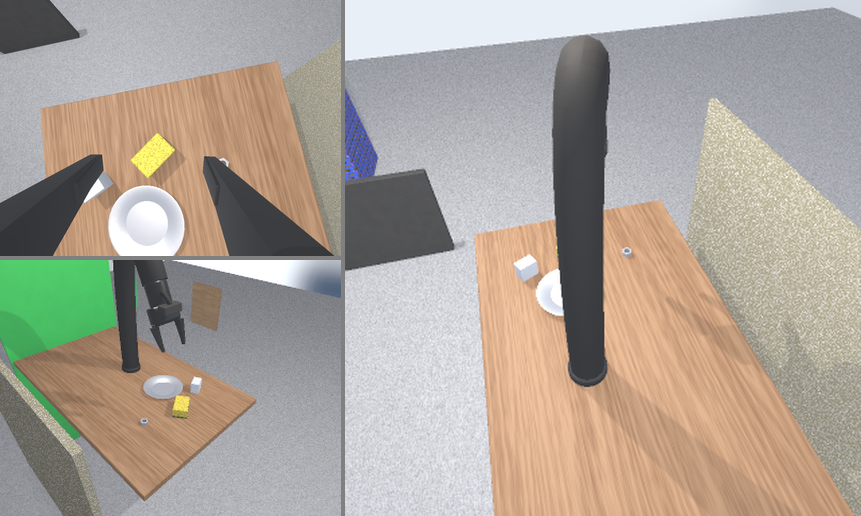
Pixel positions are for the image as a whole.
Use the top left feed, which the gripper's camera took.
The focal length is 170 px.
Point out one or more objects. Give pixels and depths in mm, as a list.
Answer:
- block (99, 186): 365 mm
- sponge (153, 155): 374 mm
- plate (146, 223): 393 mm

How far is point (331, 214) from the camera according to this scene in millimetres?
508

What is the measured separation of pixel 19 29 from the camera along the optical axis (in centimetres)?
110.9

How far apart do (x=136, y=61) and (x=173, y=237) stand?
1.134 m

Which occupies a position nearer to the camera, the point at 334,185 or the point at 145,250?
the point at 145,250

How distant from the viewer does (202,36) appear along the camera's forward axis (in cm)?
121.1

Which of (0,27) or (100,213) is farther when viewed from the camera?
(0,27)

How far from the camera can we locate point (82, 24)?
4.225ft

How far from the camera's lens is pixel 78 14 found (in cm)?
130.0

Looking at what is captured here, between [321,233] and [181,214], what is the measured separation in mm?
305

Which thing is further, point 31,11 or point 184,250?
point 31,11

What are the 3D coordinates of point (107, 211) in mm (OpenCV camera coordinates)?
(-150, 198, 406)

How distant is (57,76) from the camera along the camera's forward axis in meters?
1.249

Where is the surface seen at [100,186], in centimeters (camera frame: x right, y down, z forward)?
(-14.9, 12.5, 36.5)

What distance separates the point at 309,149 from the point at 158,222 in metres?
0.518

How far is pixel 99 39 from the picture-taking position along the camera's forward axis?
1263 millimetres

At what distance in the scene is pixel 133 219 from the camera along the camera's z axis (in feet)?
1.299

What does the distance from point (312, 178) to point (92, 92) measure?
1278 mm
